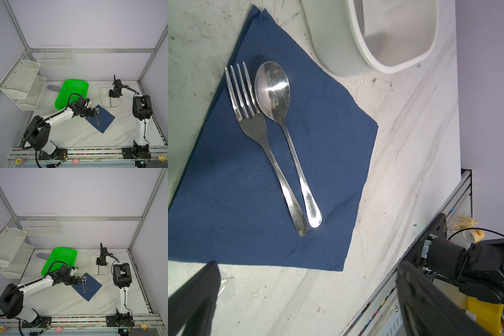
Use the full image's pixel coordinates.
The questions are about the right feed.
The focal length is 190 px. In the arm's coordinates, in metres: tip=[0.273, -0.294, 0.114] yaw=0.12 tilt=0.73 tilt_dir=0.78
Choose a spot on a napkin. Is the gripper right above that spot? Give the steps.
Napkin: pixel (227, 204)
Going straight down, the gripper lands at: (247, 222)
Offset right in the picture ≈ -0.018 m
Offset up in the picture ≈ 0.018 m
Picture right, in the arm's axes = (cos(yaw), sin(yaw)) = (cos(0.12), sin(0.12)) = (0.993, 0.120)
Picture up, in the arm's axes = (-sin(yaw), cos(yaw)) = (-0.120, 0.993)
Move = offset right × picture right + offset up × picture up = -0.018 × (0.993, 0.120) + 0.018 × (-0.120, 0.993) = (-0.020, 0.016) m
Goal = tip + move = (0.273, -0.294) + (-0.020, 0.016) = (0.253, -0.278) m
Length of the move = √((-0.020)² + 0.016²) = 0.026 m
Lined up (within 0.02 m)? 0.026 ≥ 0.02, so no
